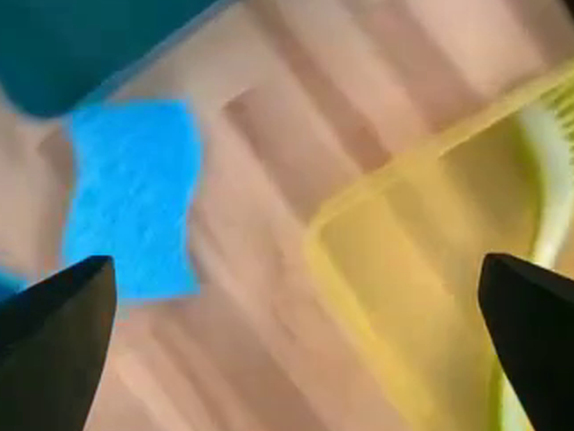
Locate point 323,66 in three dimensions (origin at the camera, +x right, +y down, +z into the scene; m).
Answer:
(0.019, -0.080, 0.306)

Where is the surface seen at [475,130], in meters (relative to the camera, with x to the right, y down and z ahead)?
(0.093, -0.042, 0.288)

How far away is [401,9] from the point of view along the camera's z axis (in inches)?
11.99

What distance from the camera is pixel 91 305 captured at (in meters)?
0.09

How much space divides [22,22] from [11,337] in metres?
0.27

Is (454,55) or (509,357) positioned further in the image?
(454,55)

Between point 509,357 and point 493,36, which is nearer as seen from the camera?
point 509,357

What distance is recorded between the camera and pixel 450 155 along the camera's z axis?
1.050 feet

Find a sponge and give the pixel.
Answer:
(128, 195)

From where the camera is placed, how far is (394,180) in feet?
1.05

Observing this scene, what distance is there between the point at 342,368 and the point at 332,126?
0.14m

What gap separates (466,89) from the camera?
314mm

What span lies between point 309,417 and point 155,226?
14.4 centimetres

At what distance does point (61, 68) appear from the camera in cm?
29.3

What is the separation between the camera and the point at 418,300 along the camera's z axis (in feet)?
1.09

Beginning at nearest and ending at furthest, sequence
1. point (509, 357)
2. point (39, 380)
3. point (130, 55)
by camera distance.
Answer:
1. point (39, 380)
2. point (509, 357)
3. point (130, 55)

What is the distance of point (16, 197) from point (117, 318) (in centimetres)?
8.6

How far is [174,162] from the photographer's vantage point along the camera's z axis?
0.29 metres
